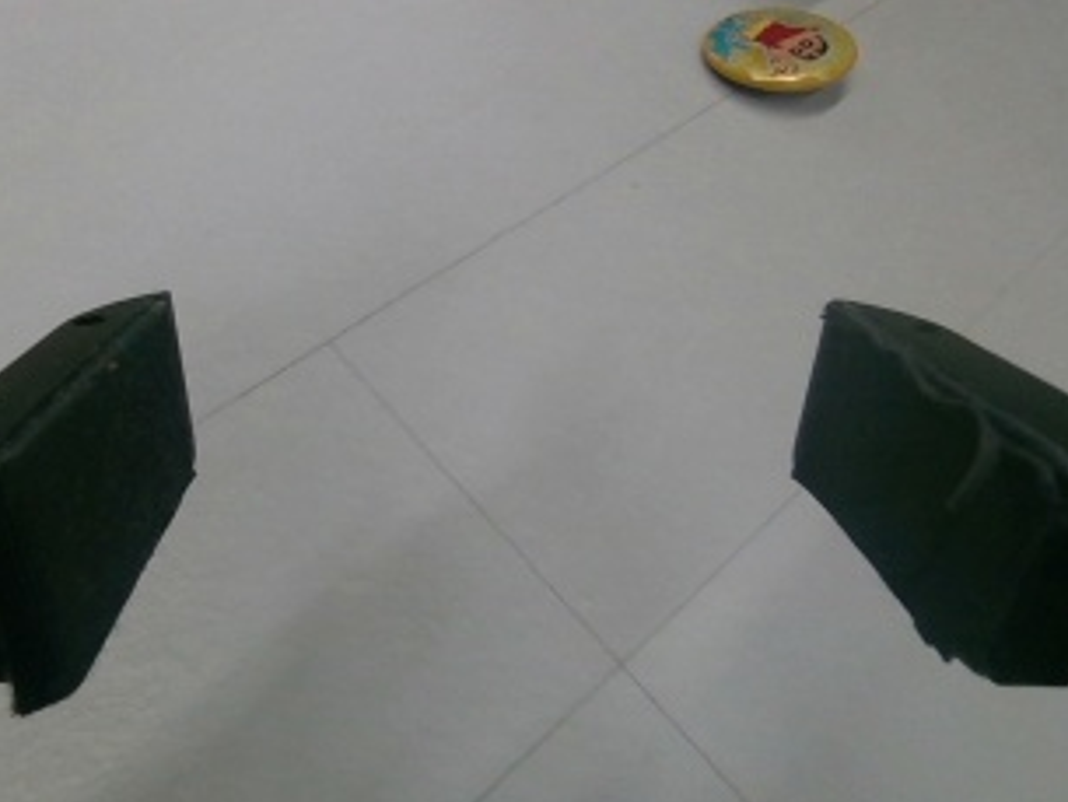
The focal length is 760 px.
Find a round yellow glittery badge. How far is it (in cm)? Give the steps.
Location: (775, 50)
Opposite edges: (705, 49), (856, 49)
Size in the image = 856 − 705 = 151 px
Actual size ≈ 4.3 cm
Depth = focal length × actual size / size in the image = 760 × 4.3 / 151 = 21.6 cm
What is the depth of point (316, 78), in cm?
22.2
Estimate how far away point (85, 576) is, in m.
0.076
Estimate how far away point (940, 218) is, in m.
0.201
